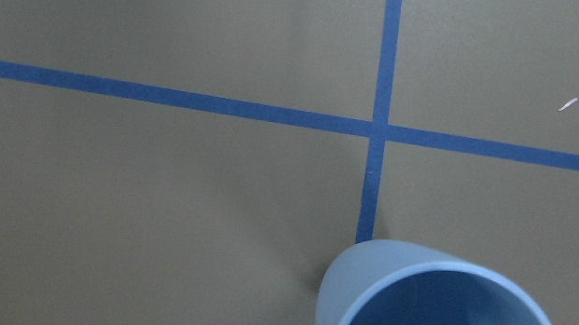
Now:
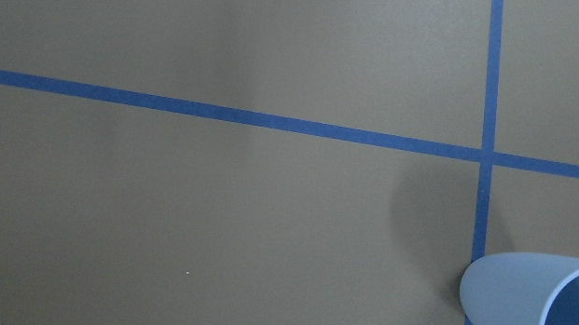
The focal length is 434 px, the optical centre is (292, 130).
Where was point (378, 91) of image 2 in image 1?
[244, 51]
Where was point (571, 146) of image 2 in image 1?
[486, 119]
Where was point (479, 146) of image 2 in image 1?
[370, 118]
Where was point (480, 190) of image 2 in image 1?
[368, 171]
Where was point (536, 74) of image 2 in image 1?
[445, 30]
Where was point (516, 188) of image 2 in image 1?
[414, 169]
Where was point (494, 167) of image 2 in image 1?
[387, 143]
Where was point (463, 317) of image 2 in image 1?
hidden
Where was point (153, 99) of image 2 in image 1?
out of view
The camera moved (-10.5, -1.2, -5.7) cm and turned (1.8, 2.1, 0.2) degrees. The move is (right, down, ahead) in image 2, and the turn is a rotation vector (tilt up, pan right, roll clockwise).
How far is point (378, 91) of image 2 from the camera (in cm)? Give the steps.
In image 1: (244, 51)
Lens distortion: small
Corrected for the turn = (244, 51) rotated by (-1.8, -2.1, -0.2) degrees = (228, 65)
Parallax in x = 228 - 378 = -150 px
Pixels from centre = 228 - 292 = -64 px
Depth = (focal length * move right - pixels from centre * move ahead) / parallax = (434 * (-10.5) - (-64) * (-5.7)) / (-150) = (-4557 - 364.8) / (-150) = -4921.8 / (-150) = 32.8 cm
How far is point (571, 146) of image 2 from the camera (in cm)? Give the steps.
In image 1: (486, 119)
Lens distortion: small
Corrected for the turn = (486, 119) rotated by (-1.8, -2.1, -0.2) degrees = (467, 132)
Parallax in x = 467 - 571 = -104 px
Pixels from centre = 467 - 292 = 175 px
Depth = (focal length * move right - pixels from centre * move ahead) / parallax = (434 * (-10.5) - 175 * (-5.7)) / (-104) = (-4557 - (-997.5)) / (-104) = -3559.5 / (-104) = 34.2 cm
